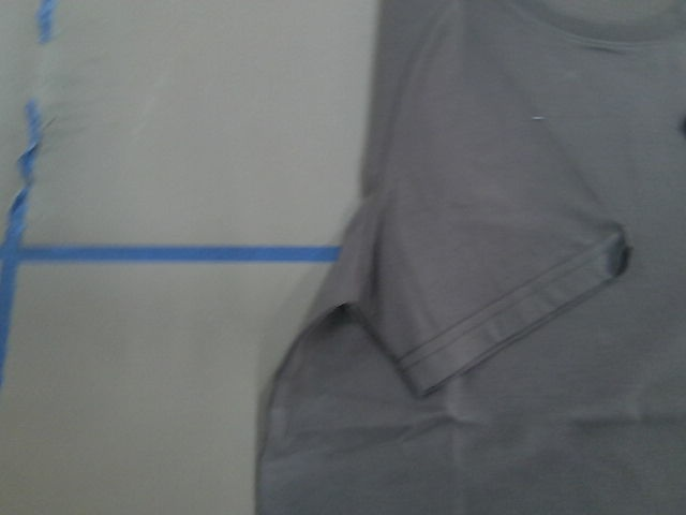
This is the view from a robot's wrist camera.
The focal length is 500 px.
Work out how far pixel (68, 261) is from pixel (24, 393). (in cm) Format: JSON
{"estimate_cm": 7.5}
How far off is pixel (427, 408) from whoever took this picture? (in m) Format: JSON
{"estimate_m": 0.282}
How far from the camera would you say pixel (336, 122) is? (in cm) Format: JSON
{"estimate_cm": 32.4}
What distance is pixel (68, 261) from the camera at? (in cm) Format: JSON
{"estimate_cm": 28.7}
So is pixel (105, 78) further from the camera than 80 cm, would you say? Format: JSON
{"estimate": false}
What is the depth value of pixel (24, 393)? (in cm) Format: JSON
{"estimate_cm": 26.8}
